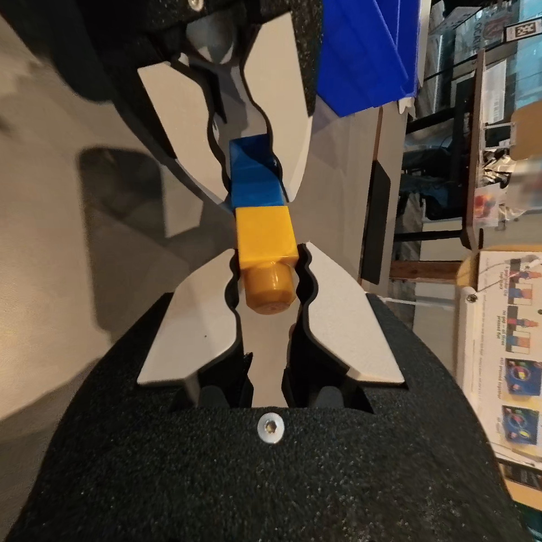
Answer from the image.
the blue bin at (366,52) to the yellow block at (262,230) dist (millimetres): 270
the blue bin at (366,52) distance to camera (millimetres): 247
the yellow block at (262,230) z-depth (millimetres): 124
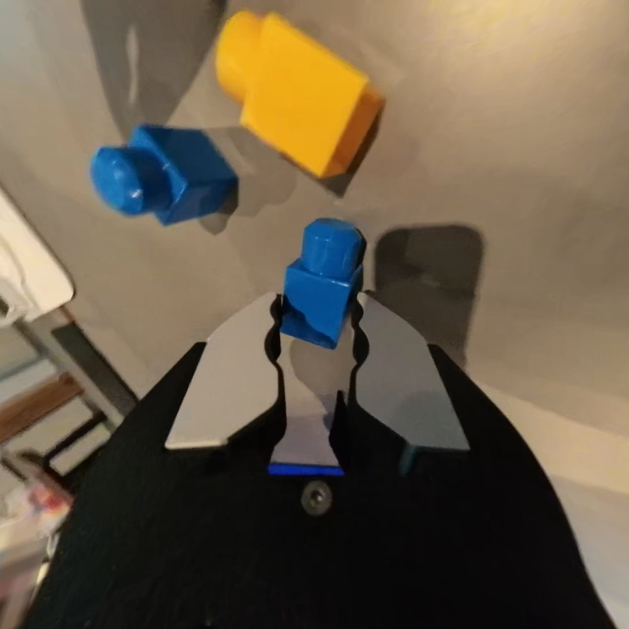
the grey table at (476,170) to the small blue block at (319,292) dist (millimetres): 80
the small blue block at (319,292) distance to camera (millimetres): 122
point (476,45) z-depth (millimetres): 89
